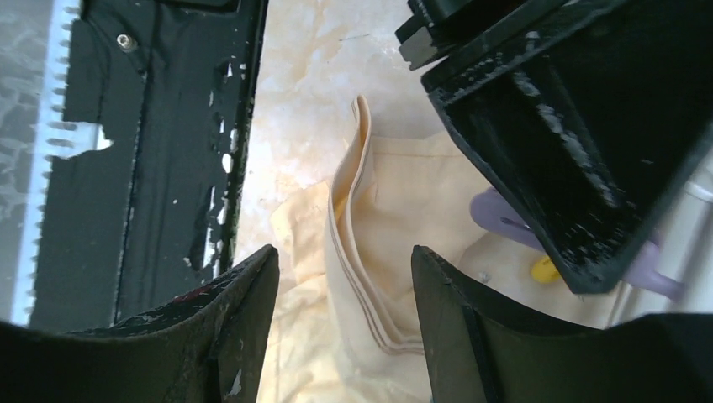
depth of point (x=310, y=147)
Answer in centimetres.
23.8 cm
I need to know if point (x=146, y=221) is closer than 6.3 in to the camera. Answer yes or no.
no
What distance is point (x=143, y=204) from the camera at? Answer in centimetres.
23.3 cm
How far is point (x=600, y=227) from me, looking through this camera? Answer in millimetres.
99 mm
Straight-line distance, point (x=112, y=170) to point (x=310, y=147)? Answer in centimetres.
12.8 cm
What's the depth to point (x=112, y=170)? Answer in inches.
9.1 in
